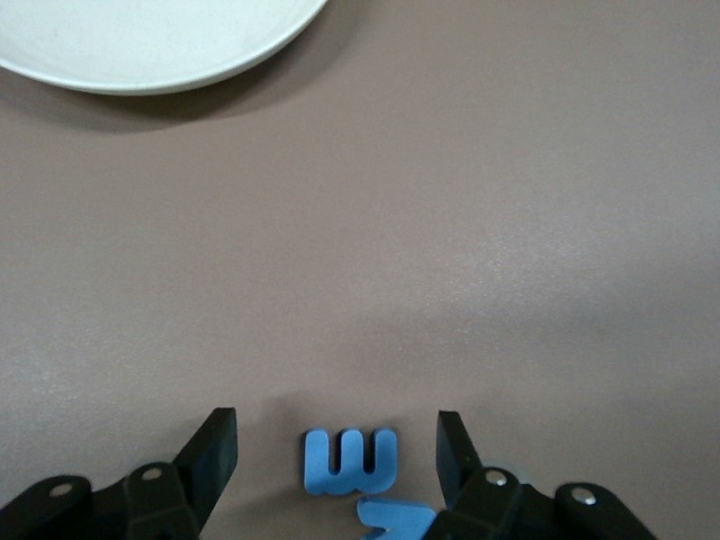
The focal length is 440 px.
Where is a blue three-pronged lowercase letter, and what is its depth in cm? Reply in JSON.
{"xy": [350, 461], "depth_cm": 17.3}
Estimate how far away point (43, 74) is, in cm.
16.6
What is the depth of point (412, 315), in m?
0.19
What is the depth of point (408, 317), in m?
0.19
